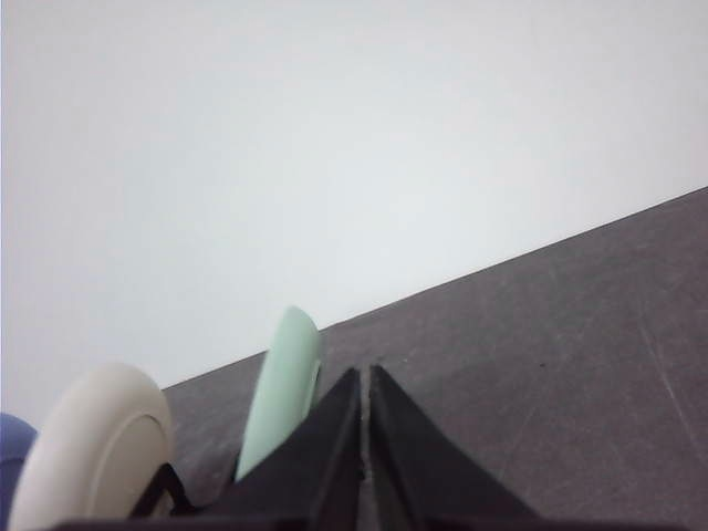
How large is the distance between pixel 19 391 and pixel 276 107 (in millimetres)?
676

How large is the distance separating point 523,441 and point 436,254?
0.38 meters

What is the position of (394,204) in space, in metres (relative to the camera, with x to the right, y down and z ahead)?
(0.044, -0.087, 0.723)

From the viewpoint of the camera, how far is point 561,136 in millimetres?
677

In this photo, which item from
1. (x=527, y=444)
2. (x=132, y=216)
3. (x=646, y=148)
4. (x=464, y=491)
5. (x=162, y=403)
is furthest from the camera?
(x=132, y=216)

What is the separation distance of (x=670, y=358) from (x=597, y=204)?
13.47 inches

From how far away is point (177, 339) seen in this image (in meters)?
0.82

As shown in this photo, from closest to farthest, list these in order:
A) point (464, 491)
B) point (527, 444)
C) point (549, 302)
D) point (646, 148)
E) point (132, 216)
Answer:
1. point (464, 491)
2. point (527, 444)
3. point (549, 302)
4. point (646, 148)
5. point (132, 216)

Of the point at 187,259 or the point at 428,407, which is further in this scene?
the point at 187,259

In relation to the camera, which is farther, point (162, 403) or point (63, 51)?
point (63, 51)

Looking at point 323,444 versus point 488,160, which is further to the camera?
point 488,160

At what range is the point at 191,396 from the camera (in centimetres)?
75.7

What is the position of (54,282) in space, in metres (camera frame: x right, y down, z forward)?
(-0.494, 0.029, 0.804)

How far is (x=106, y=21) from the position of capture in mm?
673

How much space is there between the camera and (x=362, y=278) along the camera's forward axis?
764 millimetres

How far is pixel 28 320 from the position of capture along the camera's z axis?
0.83m

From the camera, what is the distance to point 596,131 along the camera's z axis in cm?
67.1

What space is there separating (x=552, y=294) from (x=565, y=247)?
13.6cm

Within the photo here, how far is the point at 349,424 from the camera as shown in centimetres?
9.5

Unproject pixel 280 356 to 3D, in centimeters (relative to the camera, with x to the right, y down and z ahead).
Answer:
(-5.2, 5.8, 31.3)

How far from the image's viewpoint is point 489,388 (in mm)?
472

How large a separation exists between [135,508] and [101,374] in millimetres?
112

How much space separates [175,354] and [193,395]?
10.1cm
